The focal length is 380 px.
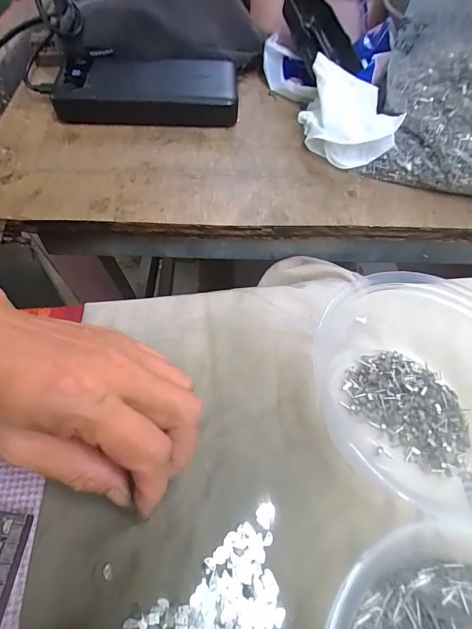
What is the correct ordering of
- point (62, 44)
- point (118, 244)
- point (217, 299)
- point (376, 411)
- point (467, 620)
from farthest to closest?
point (62, 44) > point (118, 244) > point (217, 299) > point (376, 411) > point (467, 620)

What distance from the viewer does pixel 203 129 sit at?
333mm

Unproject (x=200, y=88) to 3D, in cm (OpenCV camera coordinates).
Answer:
(-3.0, -19.3, 32.7)

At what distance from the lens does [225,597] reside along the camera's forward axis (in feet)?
0.586

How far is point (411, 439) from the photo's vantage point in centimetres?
22.8

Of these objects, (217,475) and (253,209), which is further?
(253,209)

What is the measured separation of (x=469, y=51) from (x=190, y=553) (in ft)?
1.232

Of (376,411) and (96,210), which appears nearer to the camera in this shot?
(376,411)

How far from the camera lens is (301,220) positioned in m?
0.281

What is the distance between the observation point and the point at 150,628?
0.171 metres

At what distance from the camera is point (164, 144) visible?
326 millimetres

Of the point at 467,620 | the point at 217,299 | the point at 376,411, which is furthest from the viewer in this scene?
the point at 217,299

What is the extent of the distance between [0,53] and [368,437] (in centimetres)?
62.5

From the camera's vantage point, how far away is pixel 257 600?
17.8 centimetres

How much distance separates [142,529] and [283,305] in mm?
165

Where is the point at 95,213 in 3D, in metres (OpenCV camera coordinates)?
(-0.102, -0.073, 0.278)

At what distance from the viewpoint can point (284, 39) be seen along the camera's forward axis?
1.183ft

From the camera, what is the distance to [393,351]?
25.6 centimetres

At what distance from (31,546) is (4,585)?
1.9 cm

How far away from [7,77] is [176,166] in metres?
0.364

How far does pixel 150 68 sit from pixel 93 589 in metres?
0.378

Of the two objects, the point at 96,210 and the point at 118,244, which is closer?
the point at 96,210

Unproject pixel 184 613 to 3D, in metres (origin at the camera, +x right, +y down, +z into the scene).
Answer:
(-0.023, 0.136, 0.173)
